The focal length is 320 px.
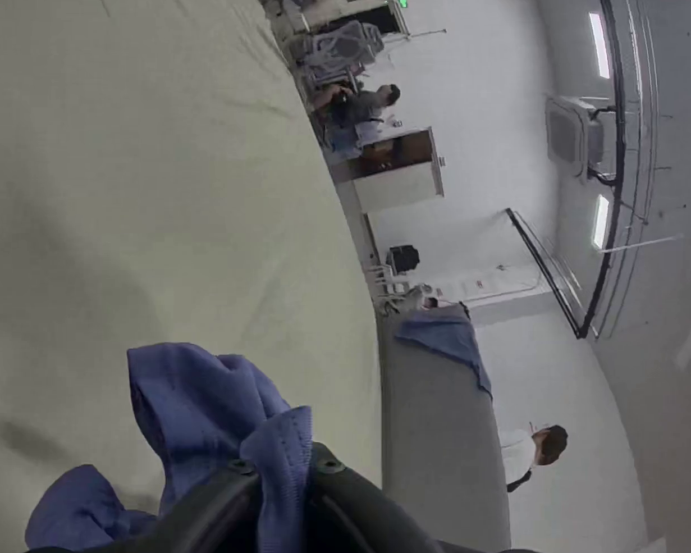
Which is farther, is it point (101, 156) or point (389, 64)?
point (389, 64)

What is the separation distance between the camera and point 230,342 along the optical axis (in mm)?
354

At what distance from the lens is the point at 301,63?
3.307 metres

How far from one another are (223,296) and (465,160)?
25.730 feet

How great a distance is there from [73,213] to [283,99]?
2.744 feet

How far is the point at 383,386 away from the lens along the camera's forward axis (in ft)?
4.841

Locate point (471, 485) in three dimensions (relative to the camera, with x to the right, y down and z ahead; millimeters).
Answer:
(523, 772, 1009)

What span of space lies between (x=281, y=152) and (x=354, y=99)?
3.707m

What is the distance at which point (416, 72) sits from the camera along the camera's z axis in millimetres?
5914

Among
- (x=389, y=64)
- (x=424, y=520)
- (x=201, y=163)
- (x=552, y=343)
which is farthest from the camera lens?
(x=552, y=343)

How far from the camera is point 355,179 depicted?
7.512 m

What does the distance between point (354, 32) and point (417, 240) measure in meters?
6.000

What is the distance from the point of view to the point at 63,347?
147 mm

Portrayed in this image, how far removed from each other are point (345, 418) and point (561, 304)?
621.0 centimetres

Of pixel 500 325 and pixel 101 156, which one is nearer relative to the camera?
pixel 101 156

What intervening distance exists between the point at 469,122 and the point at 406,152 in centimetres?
166.1

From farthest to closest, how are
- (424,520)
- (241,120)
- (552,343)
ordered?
(552,343)
(424,520)
(241,120)

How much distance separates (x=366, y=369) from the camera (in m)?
1.187

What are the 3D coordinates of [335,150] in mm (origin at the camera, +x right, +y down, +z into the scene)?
(-126, -2421, 5911)

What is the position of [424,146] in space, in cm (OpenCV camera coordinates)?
(187.7, -295.8, 694.6)

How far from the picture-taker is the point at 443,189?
7524mm

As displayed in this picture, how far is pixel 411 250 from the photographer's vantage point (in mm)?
7632

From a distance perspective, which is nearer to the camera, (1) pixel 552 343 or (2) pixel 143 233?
(2) pixel 143 233
